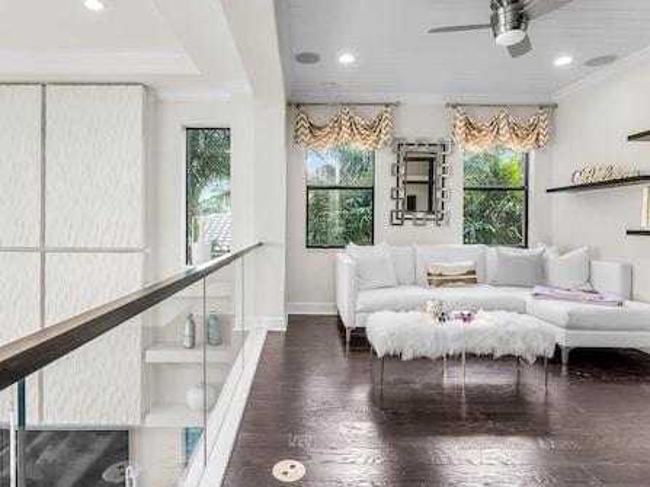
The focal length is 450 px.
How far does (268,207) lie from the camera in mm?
4547

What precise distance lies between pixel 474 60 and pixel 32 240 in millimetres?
4641

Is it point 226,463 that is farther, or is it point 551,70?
point 551,70

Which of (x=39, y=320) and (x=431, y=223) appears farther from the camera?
(x=431, y=223)

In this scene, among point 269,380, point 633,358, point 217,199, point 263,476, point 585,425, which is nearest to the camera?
point 263,476

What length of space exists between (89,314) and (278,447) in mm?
1535

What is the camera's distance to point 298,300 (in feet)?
17.7

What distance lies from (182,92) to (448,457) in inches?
167

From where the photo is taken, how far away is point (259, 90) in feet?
14.1

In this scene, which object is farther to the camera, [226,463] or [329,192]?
[329,192]

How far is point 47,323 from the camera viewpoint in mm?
4454

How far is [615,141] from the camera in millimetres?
4454

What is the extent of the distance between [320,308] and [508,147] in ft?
9.45

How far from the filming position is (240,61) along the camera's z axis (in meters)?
3.71

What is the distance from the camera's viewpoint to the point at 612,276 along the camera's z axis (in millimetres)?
4247

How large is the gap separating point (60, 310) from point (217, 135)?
245 centimetres

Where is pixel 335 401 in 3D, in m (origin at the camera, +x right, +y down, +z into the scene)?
(0.06, 0.96, 2.80)

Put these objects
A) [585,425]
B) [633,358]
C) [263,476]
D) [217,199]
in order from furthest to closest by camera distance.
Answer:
[217,199]
[633,358]
[585,425]
[263,476]

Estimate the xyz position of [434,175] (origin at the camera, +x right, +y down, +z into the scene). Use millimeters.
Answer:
(1273, -812, 5386)

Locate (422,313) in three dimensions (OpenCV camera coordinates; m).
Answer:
(0.69, 0.49, 3.31)

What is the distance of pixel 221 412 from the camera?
8.01 ft

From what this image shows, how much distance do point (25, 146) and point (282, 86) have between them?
2.68 m

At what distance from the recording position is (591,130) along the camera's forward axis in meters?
4.81
